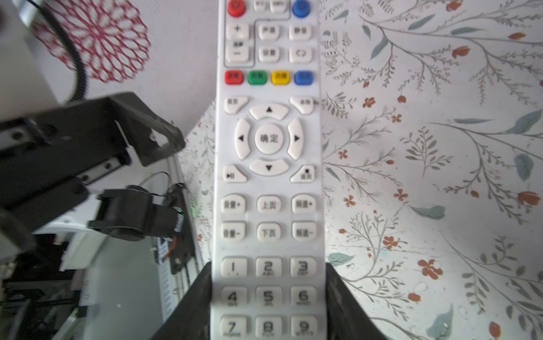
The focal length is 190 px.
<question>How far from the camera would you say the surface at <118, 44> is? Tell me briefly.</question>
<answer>The camera sees the surface at <118, 44> at a depth of 0.462 m.</answer>
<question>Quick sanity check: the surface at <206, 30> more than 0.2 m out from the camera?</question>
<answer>yes</answer>
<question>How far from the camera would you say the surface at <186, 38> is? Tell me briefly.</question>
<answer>Measured from the camera, the surface at <186, 38> is 0.518 m away.</answer>
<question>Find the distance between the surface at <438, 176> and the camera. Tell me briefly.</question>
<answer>Along the camera's viewing axis, the surface at <438, 176> is 0.197 m out.</answer>
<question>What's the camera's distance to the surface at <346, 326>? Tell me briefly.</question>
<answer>Along the camera's viewing axis, the surface at <346, 326> is 0.065 m out.</answer>
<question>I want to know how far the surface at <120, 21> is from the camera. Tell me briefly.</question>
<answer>The z-distance from the camera to the surface at <120, 21> is 0.441 m.</answer>
